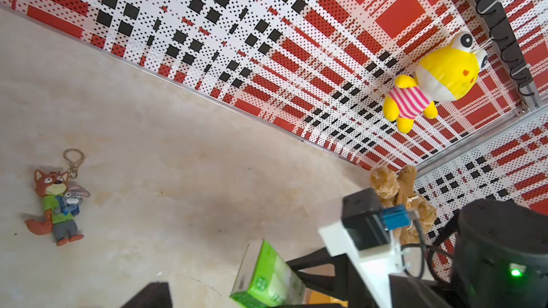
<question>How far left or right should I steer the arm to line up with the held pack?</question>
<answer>left by 1.2 cm</answer>
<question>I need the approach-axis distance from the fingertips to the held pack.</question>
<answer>about 9.8 cm</answer>
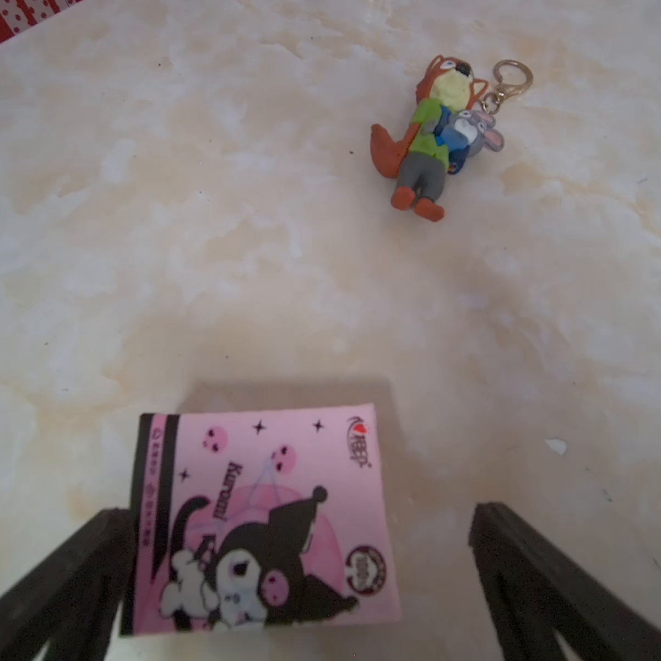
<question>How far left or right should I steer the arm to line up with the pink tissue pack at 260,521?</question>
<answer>left by 1.0 cm</answer>
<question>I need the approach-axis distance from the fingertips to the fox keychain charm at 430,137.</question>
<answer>about 11.3 cm</answer>
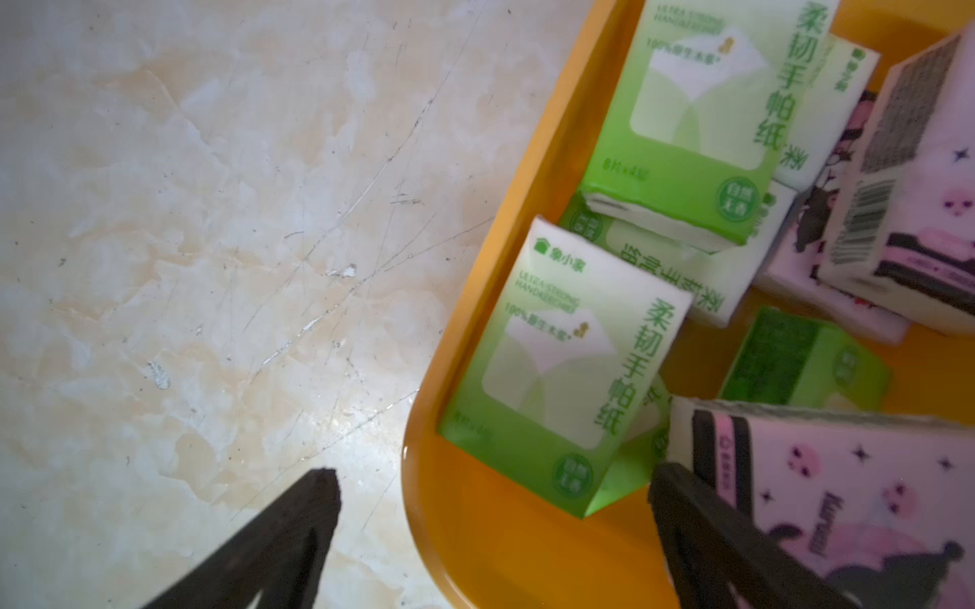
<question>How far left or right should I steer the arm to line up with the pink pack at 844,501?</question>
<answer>right by 9.1 cm</answer>
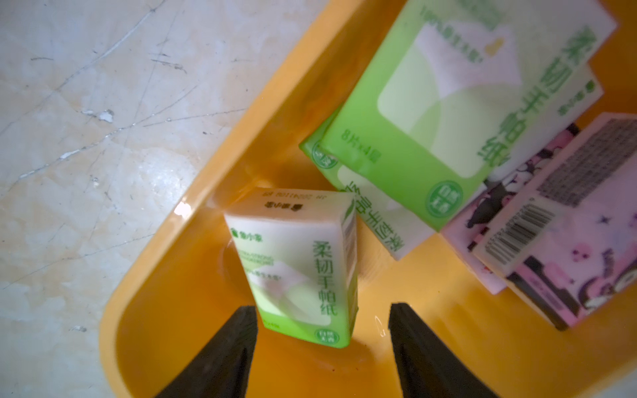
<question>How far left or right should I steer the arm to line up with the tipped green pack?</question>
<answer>left by 0.7 cm</answer>
